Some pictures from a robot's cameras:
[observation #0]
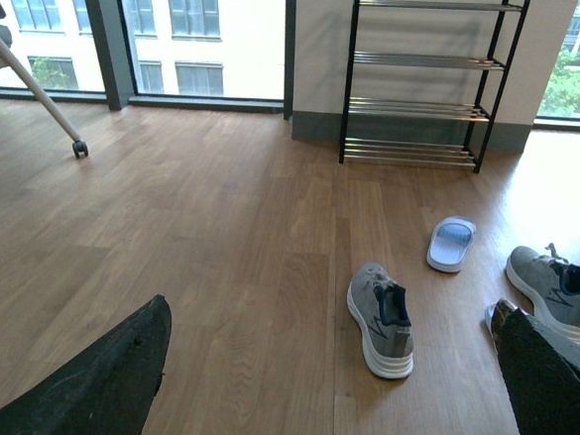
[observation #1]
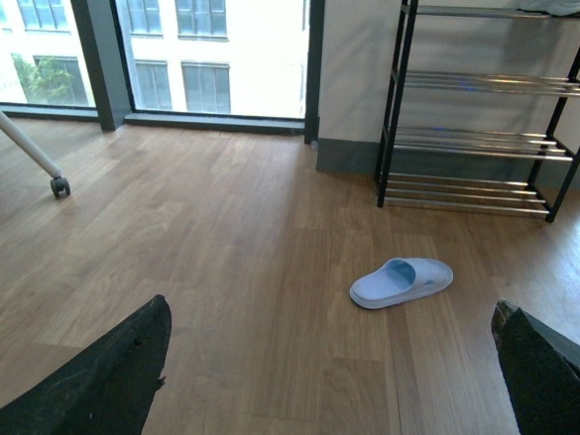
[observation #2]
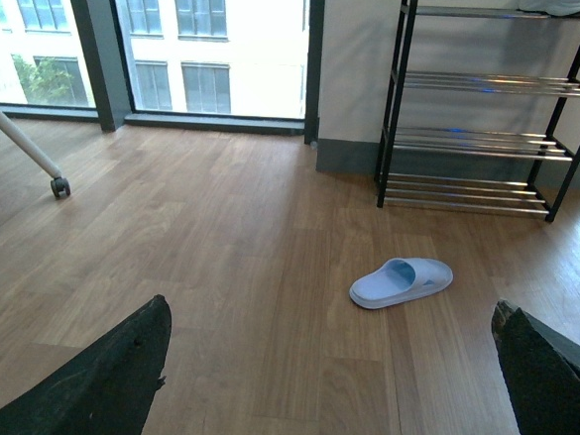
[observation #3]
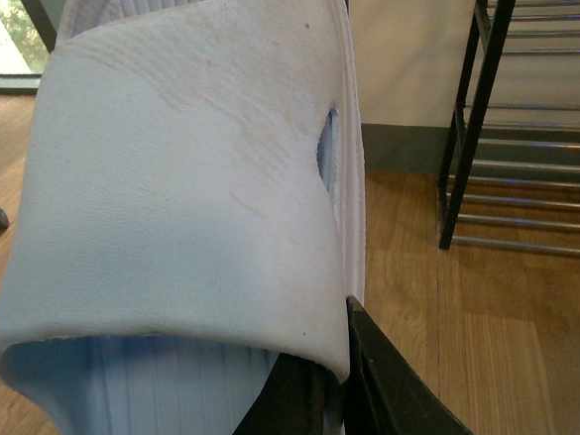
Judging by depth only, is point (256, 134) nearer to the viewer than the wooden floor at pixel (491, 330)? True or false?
true
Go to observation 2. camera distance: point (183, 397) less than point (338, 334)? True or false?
true
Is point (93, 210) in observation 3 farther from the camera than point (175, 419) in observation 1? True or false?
false
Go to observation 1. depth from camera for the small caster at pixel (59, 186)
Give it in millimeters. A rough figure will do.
1231mm
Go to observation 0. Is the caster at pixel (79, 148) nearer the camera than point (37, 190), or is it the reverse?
point (37, 190)
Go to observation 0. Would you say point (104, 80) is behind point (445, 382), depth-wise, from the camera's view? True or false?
true
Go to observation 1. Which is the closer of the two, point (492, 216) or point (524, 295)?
point (524, 295)
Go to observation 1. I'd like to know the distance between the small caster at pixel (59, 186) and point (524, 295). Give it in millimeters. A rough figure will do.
1309mm
